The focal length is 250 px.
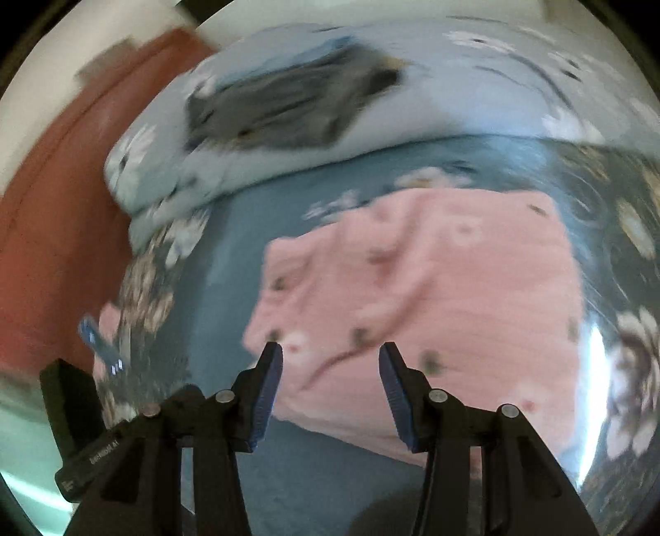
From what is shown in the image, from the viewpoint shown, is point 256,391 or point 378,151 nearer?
point 256,391

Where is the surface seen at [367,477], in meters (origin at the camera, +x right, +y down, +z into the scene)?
(0.039, 0.194, 0.191)

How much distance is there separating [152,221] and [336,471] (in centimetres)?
72.4

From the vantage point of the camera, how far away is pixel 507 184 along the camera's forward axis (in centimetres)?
24.3

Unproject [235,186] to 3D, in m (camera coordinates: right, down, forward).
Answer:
(-0.188, -0.190, 0.467)

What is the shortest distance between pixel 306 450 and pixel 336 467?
40 mm

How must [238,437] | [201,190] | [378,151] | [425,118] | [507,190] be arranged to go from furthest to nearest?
[201,190] → [378,151] → [425,118] → [507,190] → [238,437]

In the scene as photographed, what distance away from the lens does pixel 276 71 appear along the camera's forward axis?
32.7 centimetres

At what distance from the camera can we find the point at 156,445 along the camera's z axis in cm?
4.9

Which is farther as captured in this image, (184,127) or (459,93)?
(184,127)

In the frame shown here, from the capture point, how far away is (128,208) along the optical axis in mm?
579

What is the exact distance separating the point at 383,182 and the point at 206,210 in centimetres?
41.1

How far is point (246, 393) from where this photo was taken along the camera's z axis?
7.9cm

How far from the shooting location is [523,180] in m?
0.233

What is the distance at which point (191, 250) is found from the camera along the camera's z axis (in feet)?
1.610

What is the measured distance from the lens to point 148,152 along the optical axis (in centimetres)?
48.2

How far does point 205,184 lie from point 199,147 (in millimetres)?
104
